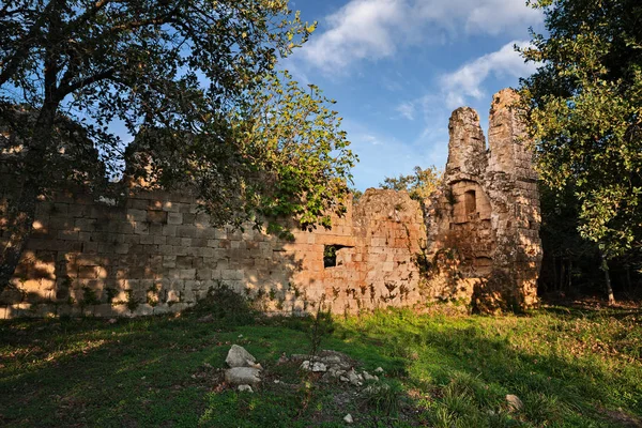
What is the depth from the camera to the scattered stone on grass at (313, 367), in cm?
617.6
